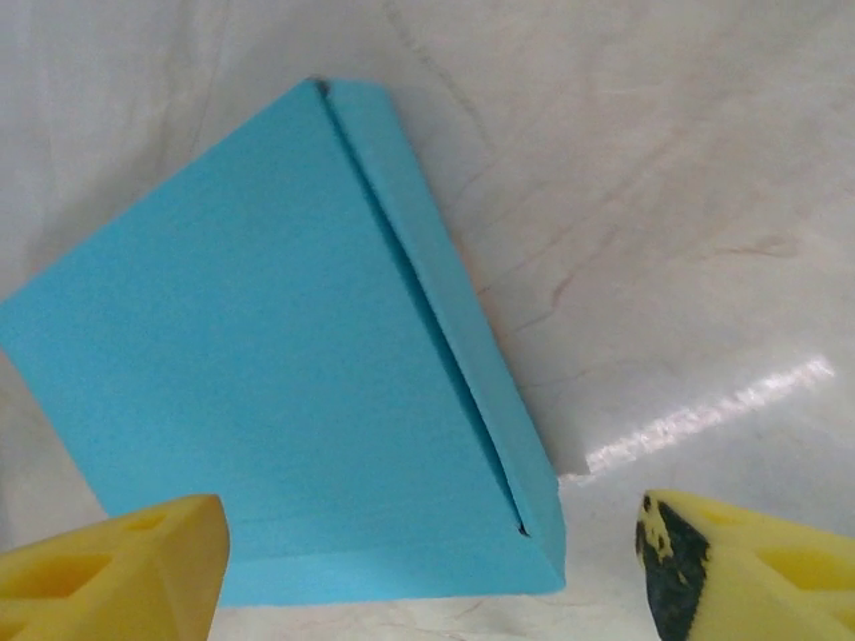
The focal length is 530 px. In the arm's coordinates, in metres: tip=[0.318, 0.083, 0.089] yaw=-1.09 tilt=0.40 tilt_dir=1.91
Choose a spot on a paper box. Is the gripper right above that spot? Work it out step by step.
Paper box: pixel (267, 401)
Spot straight below the gripper: (527, 346)
Gap right in the image: about -0.074 m
Gap up in the image: about -0.018 m
Image right, in the arm's axes = (cos(yaw), sin(yaw)) = (cos(-1.09), sin(-1.09)) = (0.462, -0.887)
Image up, in the arm's axes = (-sin(yaw), cos(yaw)) = (0.887, 0.462)
Move = gap right * image right + gap up * image up = -0.074 * (0.462, -0.887) + (-0.018) * (0.887, 0.462) = (-0.050, 0.057) m
Goal = tip + move = (0.318, 0.083) + (-0.050, 0.057) = (0.268, 0.140) m
Distance to move = sqrt((-0.050)^2 + 0.057^2) = 0.076 m
Lined up (within 0.02 m)? 0.076 >= 0.02, so no
